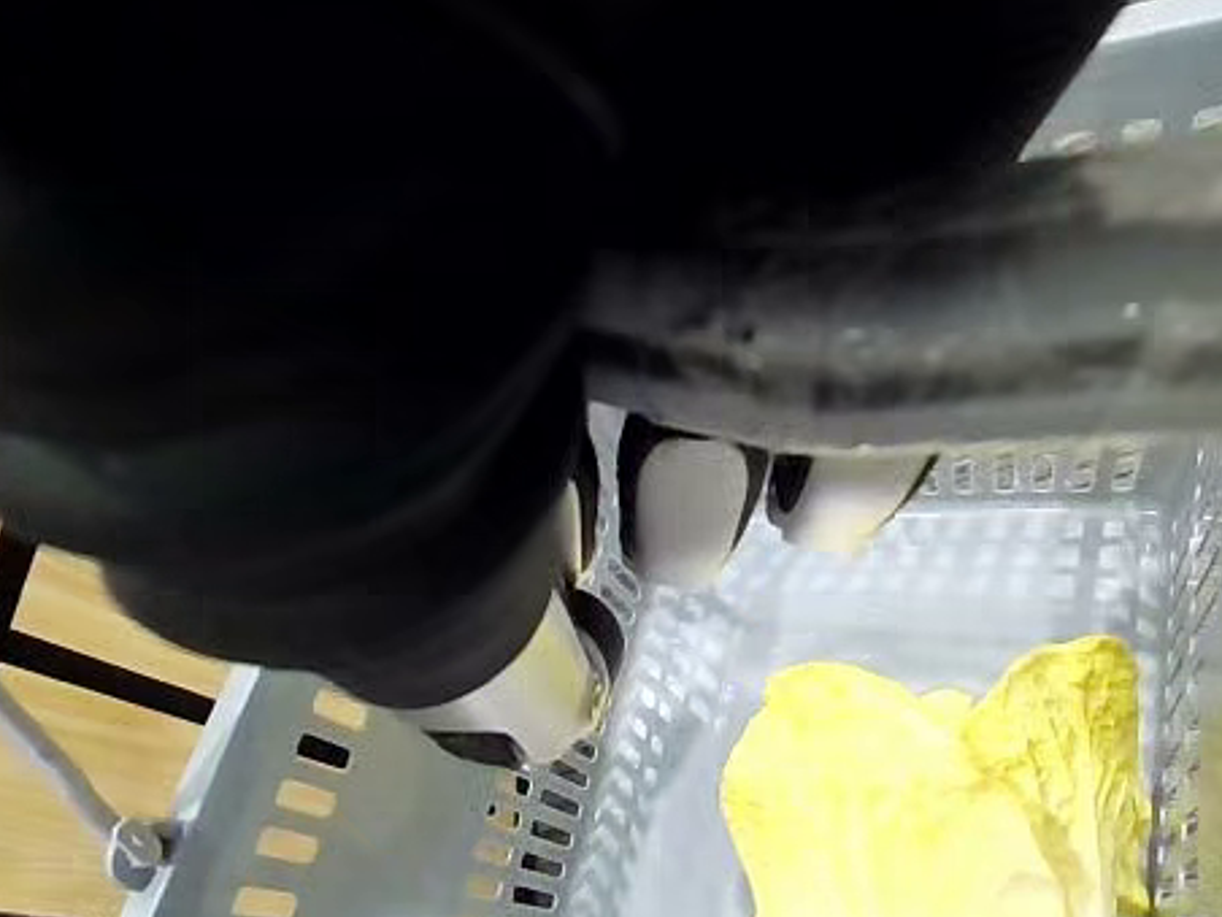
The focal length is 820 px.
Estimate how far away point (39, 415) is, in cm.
5.2
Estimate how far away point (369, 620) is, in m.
0.07
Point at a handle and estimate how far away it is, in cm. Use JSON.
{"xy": [1034, 312], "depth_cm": 4.9}
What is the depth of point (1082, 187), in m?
0.05
